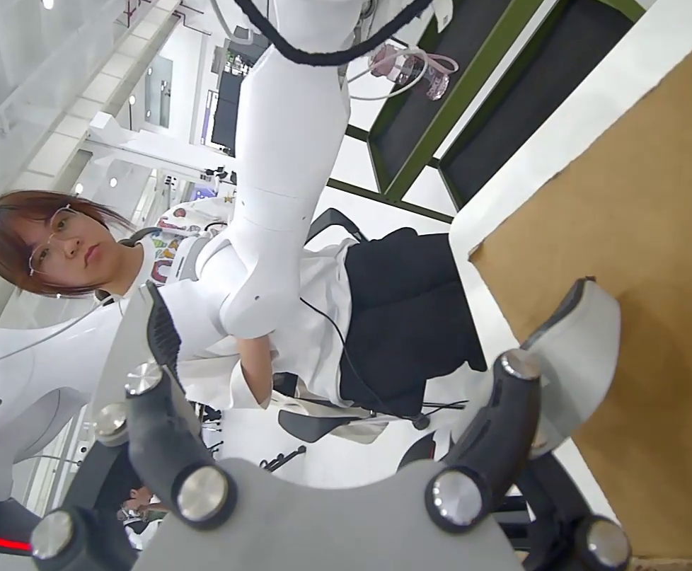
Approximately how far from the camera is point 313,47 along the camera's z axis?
0.618ft

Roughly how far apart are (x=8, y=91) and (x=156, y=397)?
6.197m

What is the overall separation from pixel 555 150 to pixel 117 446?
0.401m

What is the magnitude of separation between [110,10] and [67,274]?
271.20 inches

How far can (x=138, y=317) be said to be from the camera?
10.2cm

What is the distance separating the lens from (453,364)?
2.213 ft

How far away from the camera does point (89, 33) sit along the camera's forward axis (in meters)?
4.535

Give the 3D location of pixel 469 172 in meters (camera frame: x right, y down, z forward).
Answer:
(0.400, -0.370, 1.084)

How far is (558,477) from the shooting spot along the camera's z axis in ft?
0.275

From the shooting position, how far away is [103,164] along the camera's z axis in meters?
4.522

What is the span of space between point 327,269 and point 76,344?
476 millimetres

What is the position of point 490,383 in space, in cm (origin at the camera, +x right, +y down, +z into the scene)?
(3.4, 2.3, 8.1)

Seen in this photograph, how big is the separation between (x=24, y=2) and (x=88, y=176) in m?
2.222

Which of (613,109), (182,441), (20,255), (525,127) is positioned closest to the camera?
(182,441)

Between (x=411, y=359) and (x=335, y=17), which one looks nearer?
(x=335, y=17)

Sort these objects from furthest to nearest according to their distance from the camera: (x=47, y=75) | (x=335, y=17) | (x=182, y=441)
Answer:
(x=47, y=75) → (x=335, y=17) → (x=182, y=441)

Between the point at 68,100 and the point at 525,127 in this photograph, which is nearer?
the point at 525,127

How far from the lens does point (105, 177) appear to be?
457.8 centimetres

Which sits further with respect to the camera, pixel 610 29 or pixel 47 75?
pixel 47 75

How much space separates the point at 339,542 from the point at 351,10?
0.734 ft

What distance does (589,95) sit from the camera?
295 millimetres

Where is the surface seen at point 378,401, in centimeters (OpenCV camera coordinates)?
(6.5, 25.3, 75.4)

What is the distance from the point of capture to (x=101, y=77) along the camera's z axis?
4.673 m
